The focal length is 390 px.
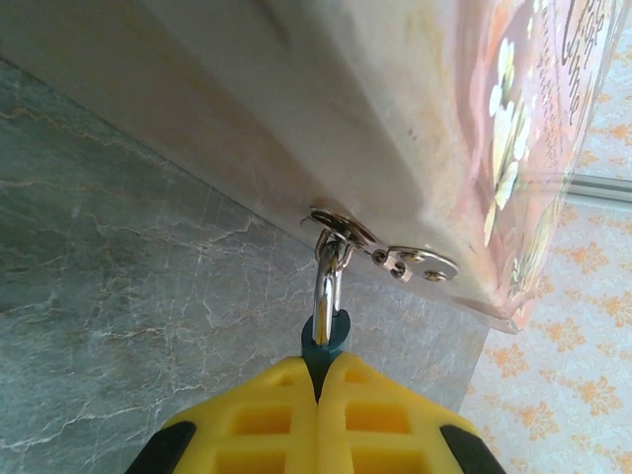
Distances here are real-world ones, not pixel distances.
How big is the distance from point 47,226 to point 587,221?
2.653 feet

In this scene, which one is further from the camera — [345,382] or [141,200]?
[141,200]

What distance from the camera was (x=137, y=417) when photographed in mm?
126

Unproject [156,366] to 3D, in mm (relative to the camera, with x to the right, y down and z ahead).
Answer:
(-51, 42, 127)

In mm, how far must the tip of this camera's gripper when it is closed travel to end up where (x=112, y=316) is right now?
62

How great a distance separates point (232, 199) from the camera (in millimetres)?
133

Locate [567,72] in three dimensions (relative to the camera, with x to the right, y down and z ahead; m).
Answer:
(0.068, -0.044, 0.101)

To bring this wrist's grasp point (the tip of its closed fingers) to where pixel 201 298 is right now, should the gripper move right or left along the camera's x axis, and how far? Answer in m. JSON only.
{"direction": "left", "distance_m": 0.039}

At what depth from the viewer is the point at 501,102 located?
0.067 m

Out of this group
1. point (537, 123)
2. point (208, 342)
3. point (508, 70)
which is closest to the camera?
point (508, 70)

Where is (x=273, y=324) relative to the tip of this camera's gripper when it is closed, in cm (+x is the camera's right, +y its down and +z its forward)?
(-1.8, 0.3, 7.7)

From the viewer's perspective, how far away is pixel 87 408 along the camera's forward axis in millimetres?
111

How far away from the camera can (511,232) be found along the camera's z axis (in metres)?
0.100

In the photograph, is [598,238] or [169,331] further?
[598,238]

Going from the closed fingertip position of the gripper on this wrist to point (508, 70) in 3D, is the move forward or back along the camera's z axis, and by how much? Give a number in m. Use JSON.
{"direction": "back", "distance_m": 0.028}

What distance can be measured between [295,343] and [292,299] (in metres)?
0.025

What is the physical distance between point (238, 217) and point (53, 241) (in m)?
0.059

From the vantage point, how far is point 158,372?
0.128 meters

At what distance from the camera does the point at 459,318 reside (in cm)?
43.3

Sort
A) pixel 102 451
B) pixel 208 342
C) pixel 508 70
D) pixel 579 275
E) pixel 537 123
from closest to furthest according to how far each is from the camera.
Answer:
pixel 508 70
pixel 537 123
pixel 102 451
pixel 208 342
pixel 579 275

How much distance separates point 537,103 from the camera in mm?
86

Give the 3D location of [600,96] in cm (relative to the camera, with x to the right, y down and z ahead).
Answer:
(40.2, -19.7, 53.4)

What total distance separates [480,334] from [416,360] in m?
0.257

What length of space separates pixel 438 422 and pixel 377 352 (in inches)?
8.38

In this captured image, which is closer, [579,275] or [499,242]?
[499,242]

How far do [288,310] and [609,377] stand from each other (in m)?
0.632

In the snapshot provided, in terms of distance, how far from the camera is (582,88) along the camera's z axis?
125 millimetres
